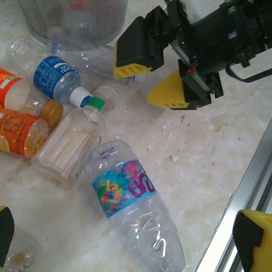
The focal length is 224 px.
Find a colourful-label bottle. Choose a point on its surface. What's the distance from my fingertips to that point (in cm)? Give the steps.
Where the fingertips would meet: pixel (123, 219), depth: about 9.4 cm
Colourful-label bottle: pixel (125, 190), depth: about 25.1 cm
Forward = object depth - fingertip depth = 25.1 - 9.4 = 15.7 cm
Right of the fingertips: about 0.4 cm
Down from the fingertips: about 2.5 cm
Total distance = sqrt(forward^2 + right^2 + down^2) = sqrt(15.7^2 + 0.4^2 + 2.5^2) = 15.9 cm
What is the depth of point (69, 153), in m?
0.29
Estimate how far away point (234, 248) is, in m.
0.30
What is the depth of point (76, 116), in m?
0.32
